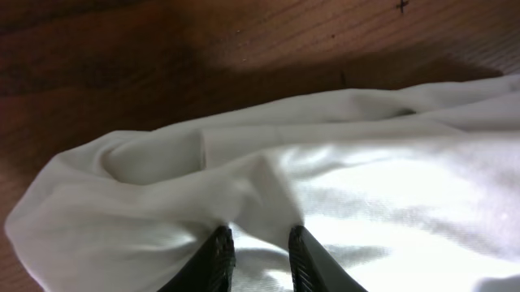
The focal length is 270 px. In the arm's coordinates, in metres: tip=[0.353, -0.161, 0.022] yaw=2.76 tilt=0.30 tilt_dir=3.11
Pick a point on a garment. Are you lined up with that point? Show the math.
Garment: at (396, 182)
Spot straight below the gripper: (256, 232)
Offset right in the picture ~ 0.059 m
Offset up in the picture ~ 0.014 m
Picture right, in the arm's axes = (cos(yaw), sin(yaw)) = (cos(2.76), sin(2.76)) = (-0.928, 0.372)
Picture up, in the arm's axes = (-sin(yaw), cos(yaw)) = (-0.372, -0.928)
Move = offset right * picture right + offset up * picture up = 0.059 * (-0.928, 0.372) + 0.014 * (-0.372, -0.928) = (-0.060, 0.009) m
New position = tip + move = (0.353, -0.161) + (-0.060, 0.009) = (0.293, -0.152) m
Distance to move = sqrt((-0.060)**2 + 0.009**2) = 0.061 m
Lined up (within 0.02 m)? 0.061 >= 0.02, so no
